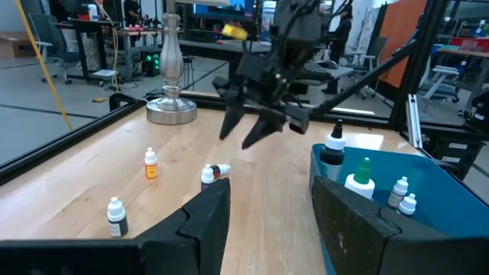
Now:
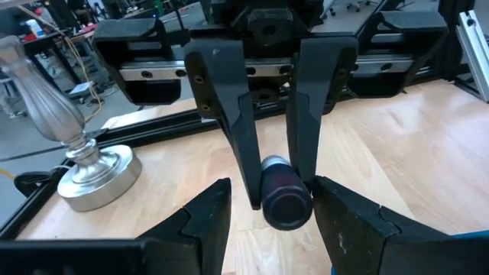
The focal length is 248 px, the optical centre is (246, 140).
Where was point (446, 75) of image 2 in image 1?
[397, 127]
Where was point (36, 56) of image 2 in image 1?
[80, 33]
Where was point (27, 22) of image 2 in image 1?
[89, 5]
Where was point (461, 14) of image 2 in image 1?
[409, 94]
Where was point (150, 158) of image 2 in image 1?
[203, 114]
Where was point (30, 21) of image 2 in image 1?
[91, 5]
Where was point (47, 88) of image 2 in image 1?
[177, 46]
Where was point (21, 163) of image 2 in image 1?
[23, 114]
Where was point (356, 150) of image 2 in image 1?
hidden
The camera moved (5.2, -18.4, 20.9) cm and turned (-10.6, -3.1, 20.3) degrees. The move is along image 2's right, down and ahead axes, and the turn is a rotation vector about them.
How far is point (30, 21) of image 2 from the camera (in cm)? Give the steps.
Match in image 1: (91, 5)
Lens distortion: small
Corrected for the turn = (91, 5) rotated by (10.6, 3.1, -20.3) degrees = (47, 14)
Parallax in x = 47 − 30 = 17 px
Pixels from centre = 47 − 246 = -199 px
Depth = (focal length × move right − pixels from centre × move ahead) ÷ parallax = (248 × 5.2 − (-199) × 20.9) ÷ 17 = (1289.6 − (-4159.1)) ÷ 17 = 5448.7 ÷ 17 = 320.5 cm
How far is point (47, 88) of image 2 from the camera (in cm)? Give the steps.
Match in image 1: (177, 46)
Lens distortion: small
Corrected for the turn = (177, 46) rotated by (10.6, 3.1, -20.3) degrees = (148, 23)
Parallax in x = 148 − 47 = 101 px
Pixels from centre = 148 − 246 = -98 px
Depth = (focal length × move right − pixels from centre × move ahead) ÷ parallax = (248 × 5.2 − (-98) × 20.9) ÷ 101 = (1289.6 − (-2048.2)) ÷ 101 = 3337.8 ÷ 101 = 33.0 cm
